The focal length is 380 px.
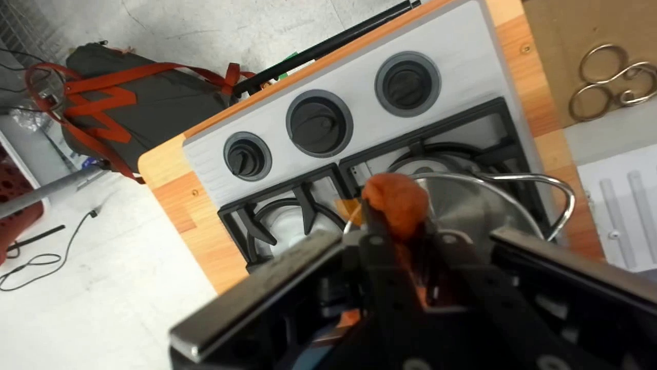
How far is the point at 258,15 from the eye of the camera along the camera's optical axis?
0.907 meters

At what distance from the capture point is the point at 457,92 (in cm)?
28.6

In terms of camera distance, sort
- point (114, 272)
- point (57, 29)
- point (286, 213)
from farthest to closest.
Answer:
point (114, 272) → point (57, 29) → point (286, 213)

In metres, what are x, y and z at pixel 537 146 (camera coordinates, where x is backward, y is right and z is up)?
(-0.297, 0.165, 0.031)

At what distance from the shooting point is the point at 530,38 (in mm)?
273

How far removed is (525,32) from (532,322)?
25.7cm

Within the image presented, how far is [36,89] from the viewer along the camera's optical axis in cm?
92.4

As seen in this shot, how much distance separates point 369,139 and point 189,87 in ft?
2.320

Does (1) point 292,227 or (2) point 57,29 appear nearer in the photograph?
(1) point 292,227

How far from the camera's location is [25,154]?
94.0 cm

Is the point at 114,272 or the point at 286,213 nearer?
the point at 286,213

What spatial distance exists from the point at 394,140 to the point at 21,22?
1260mm

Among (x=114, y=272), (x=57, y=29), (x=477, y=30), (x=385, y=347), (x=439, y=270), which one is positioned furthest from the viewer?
(x=114, y=272)

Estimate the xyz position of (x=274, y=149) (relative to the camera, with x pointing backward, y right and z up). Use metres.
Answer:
(-0.347, -0.049, 0.033)

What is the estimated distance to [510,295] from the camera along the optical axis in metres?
0.092

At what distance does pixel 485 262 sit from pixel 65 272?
1.701 m

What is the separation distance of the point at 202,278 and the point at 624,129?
1197 millimetres

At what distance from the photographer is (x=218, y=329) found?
88 millimetres

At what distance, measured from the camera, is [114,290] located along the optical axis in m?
1.395

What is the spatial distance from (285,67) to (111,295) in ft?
4.517

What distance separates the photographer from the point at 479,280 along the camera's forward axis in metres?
0.098

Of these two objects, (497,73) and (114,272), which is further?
(114,272)

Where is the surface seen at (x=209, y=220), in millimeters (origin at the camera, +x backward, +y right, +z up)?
(-421, -133, -38)
